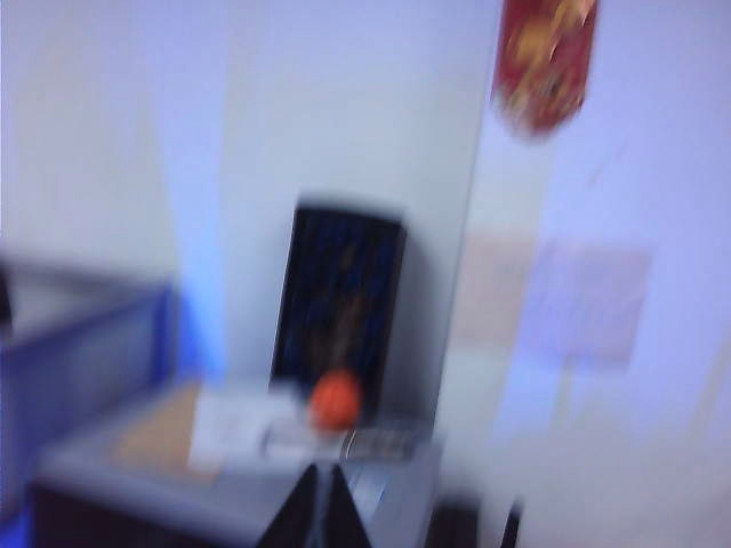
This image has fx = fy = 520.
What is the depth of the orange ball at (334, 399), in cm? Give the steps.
Real size ≈ 7.3 cm
Opposite edges: (311, 399), (361, 399)
Apparent size = 361 − 311 = 50 px
Depth = focal length × real size / apparent size = 520 × 7.3 / 50 = 75.9 cm
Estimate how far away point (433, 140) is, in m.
1.016
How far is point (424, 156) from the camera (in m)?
1.026
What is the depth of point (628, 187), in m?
0.799
